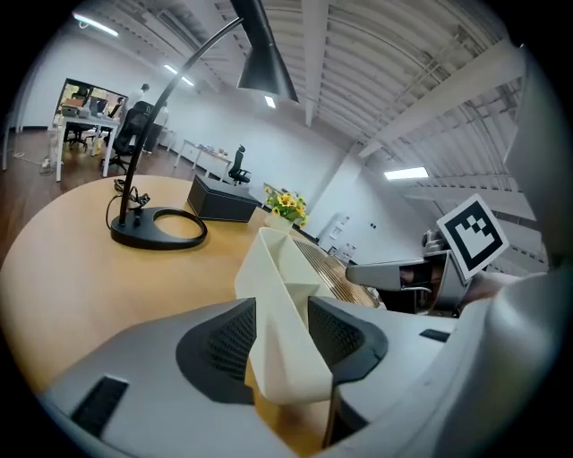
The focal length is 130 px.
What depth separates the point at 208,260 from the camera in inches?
9.28

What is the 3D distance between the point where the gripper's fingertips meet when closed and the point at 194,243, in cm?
23.3

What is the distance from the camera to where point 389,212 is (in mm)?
3652

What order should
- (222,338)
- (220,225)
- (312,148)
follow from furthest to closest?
(312,148)
(220,225)
(222,338)

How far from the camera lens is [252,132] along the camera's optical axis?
3.359 m

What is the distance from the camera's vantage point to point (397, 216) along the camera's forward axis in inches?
144.03

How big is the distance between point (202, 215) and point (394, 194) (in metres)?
4.826

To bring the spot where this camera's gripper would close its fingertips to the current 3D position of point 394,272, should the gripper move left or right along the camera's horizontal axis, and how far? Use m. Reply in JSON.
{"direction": "right", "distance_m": 0.119}

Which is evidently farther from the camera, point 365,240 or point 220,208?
point 365,240

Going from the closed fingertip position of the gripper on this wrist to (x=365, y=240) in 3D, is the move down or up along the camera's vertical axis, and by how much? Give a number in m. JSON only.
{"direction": "down", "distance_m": 0.385}

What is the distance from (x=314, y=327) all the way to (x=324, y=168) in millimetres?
3953

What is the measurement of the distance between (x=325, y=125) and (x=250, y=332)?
4.355 m

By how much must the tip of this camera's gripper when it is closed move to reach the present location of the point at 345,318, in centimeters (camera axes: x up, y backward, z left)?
(-0.1, 4.3, -2.6)

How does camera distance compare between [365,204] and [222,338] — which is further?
[365,204]

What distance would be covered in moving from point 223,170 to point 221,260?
410.7cm

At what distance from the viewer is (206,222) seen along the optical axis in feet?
1.118

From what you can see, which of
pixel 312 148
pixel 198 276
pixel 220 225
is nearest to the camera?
pixel 198 276

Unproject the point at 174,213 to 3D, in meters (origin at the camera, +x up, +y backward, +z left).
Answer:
(0.032, -0.269, 0.273)

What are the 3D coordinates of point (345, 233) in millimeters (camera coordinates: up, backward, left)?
(-228, -3940, -1759)

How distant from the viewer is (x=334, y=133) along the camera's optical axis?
3.215 metres

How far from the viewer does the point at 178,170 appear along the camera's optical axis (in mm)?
2761

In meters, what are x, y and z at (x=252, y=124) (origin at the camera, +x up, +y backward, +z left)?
(2.940, -3.293, 0.998)

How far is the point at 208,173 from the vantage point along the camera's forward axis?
3565 millimetres

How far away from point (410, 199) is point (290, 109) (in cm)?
461.0

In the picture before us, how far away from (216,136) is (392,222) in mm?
6170

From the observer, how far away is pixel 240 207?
0.425m

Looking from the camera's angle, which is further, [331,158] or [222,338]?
[331,158]
